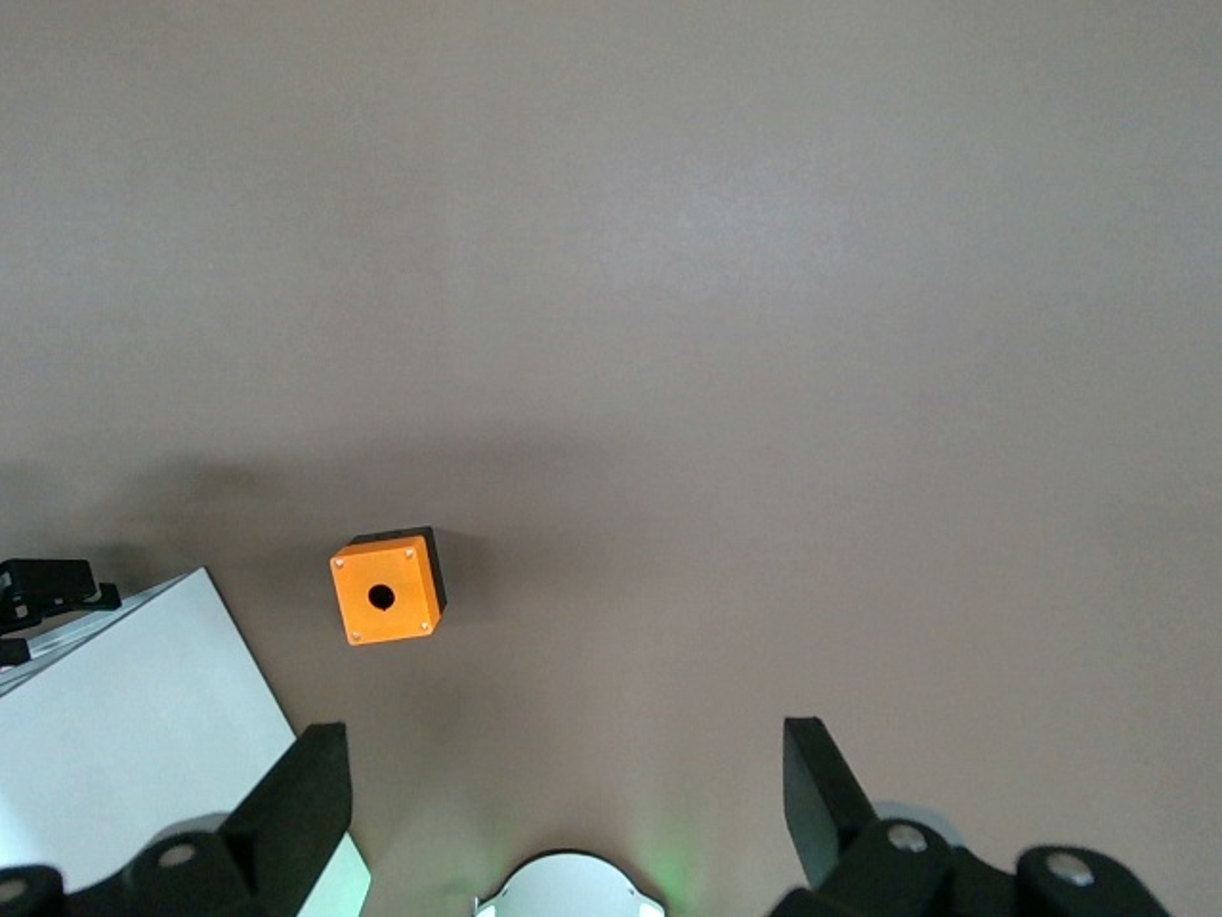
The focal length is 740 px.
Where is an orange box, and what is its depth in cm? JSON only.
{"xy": [388, 572], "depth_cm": 60.8}
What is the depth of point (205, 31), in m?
0.579
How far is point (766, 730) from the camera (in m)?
0.710
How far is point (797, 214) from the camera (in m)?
0.612
